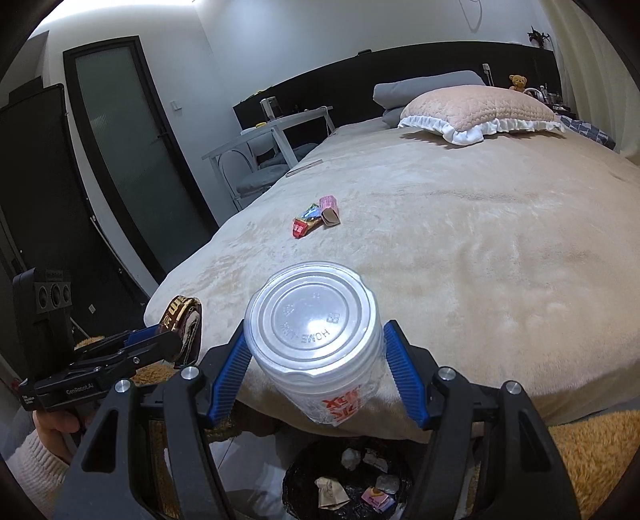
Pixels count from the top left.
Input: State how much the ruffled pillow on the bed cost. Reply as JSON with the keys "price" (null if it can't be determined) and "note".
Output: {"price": null, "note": "The photo doesn't show what the pillow cost, so I can't tell."}
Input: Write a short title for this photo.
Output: Gripper Holding a Jar by a Bed
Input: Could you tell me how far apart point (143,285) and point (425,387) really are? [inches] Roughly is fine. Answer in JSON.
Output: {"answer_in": 65}
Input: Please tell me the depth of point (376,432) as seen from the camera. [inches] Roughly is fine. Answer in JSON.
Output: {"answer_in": 10}
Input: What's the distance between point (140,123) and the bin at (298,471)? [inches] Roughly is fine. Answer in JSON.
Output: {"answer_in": 79}
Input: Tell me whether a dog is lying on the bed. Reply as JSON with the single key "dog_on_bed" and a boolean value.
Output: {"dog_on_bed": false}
